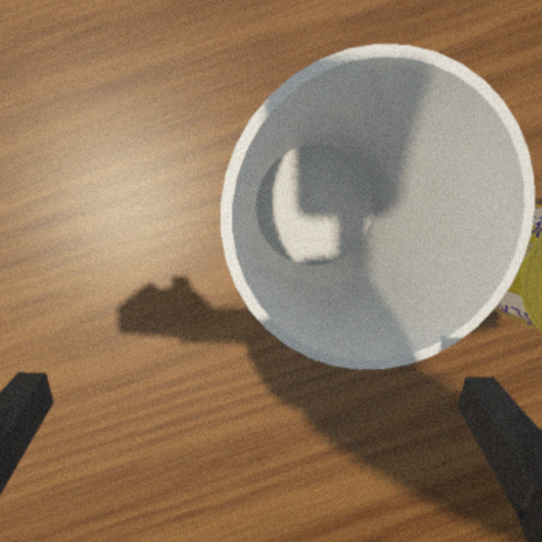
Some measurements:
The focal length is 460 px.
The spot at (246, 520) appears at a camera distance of 10 in.
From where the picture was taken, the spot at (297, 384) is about 10 in away.
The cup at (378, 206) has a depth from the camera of 9 in.
